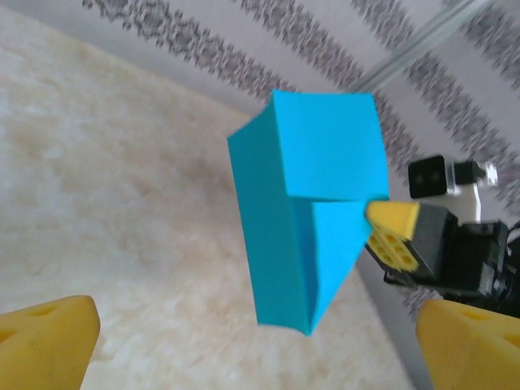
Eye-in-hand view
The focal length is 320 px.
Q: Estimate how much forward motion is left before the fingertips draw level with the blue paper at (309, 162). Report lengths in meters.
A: 0.172 m.
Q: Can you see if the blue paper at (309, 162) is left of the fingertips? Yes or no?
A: No.
